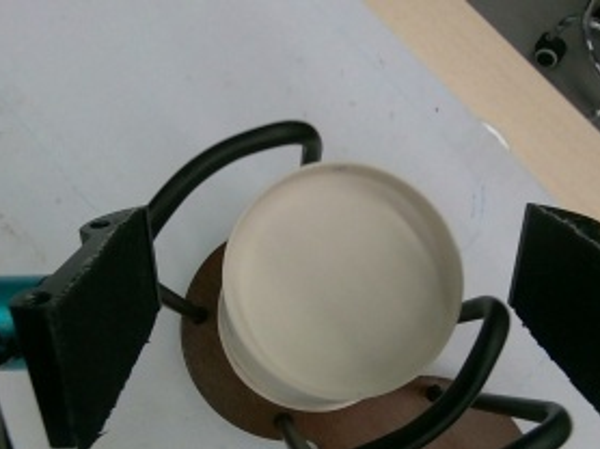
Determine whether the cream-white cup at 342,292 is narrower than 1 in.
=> No.
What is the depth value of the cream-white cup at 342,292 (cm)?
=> I'd say 10.4 cm.
